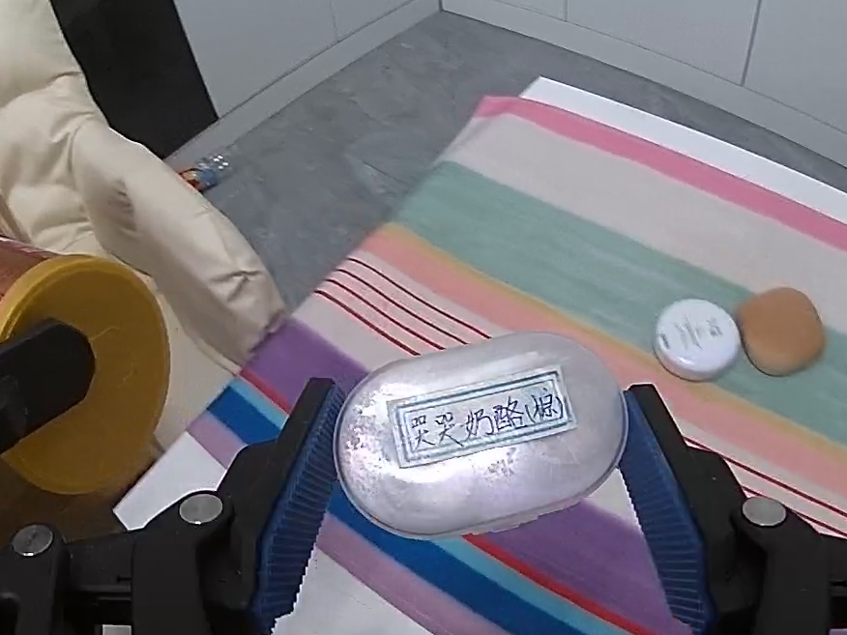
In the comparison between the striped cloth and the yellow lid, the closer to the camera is the yellow lid.
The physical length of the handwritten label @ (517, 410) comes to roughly 3.4 centimetres.
